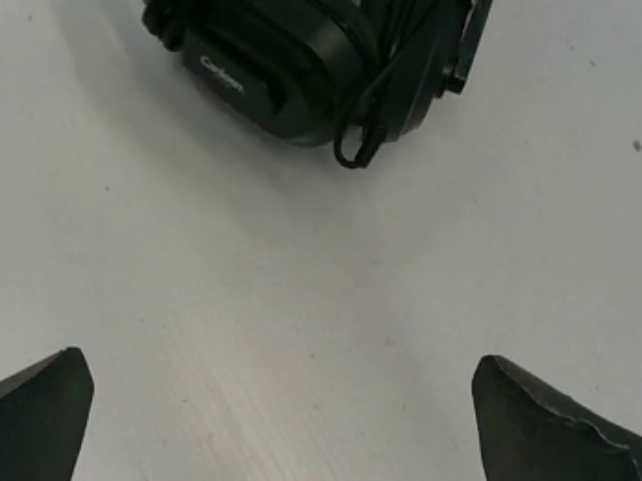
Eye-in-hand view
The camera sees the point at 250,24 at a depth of 11.3 in.
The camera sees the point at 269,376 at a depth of 12.9 in.
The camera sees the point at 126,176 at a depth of 13.5 in.
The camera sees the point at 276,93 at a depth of 11.6 in.
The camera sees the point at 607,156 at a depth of 16.3 in.
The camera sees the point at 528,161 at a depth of 15.7 in.
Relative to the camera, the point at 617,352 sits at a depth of 14.7 in.
